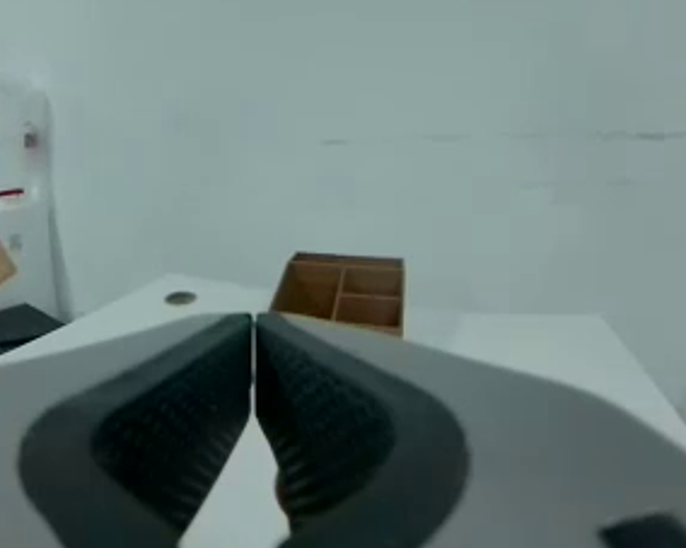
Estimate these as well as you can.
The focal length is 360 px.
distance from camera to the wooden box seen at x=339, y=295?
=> ~0.581 m.
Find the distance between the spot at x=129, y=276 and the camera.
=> ~1.138 m.
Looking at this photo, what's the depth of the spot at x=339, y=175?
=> ~0.870 m.
